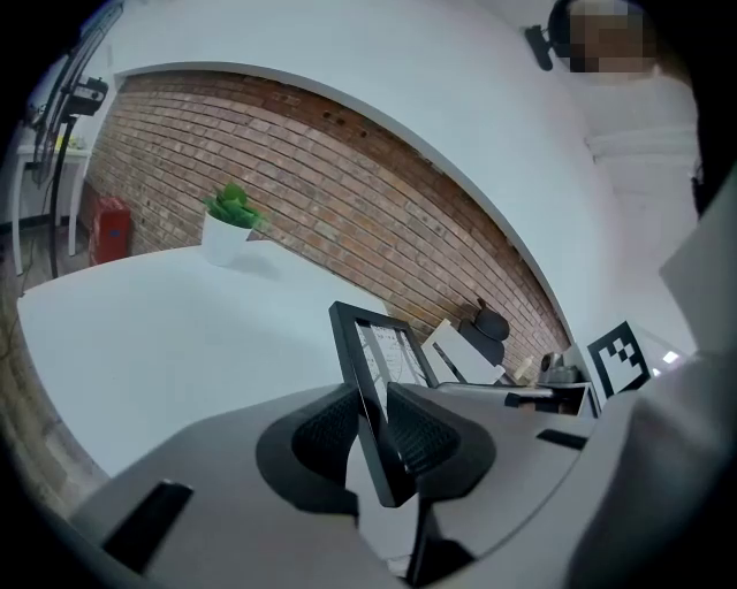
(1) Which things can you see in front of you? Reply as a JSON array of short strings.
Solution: ["potted plant", "white table", "black frame", "brick wall", "red box-like object", "black-and-white square marker", "gripper fingers"]
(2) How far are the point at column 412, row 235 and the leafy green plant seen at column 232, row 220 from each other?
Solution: 69.3 centimeters.
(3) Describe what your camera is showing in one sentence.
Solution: A gripper holds a black picture frame over a white table with a green plant in a white pot, in front of a brick wall.
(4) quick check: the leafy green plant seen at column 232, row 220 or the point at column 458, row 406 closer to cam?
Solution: The point at column 458, row 406.
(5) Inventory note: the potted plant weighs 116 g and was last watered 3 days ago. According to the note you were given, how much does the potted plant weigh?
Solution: 116 g
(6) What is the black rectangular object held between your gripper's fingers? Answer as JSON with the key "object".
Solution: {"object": "picture frame"}
